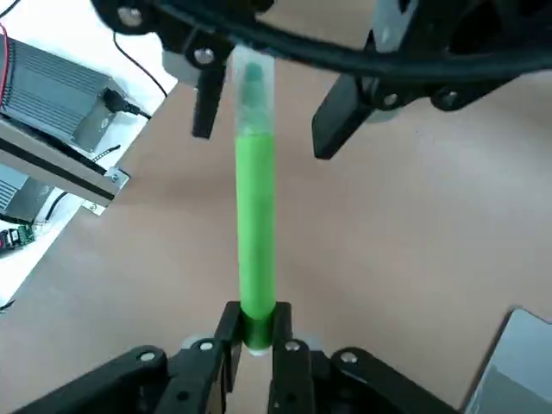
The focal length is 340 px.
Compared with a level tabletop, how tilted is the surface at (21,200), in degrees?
89

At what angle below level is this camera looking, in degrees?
74

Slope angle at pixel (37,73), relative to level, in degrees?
2

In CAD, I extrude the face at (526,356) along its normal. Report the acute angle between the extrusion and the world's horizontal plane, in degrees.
89

